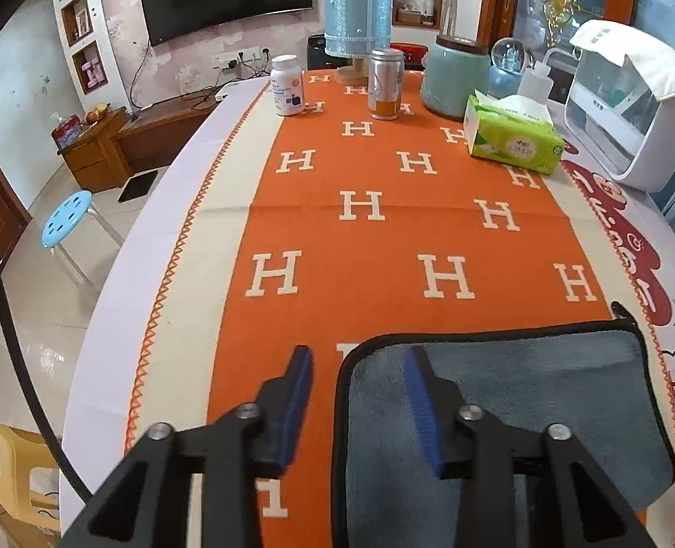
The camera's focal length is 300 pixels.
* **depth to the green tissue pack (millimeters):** 321
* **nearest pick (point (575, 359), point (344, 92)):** point (575, 359)
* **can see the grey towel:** Y.
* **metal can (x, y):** (385, 86)
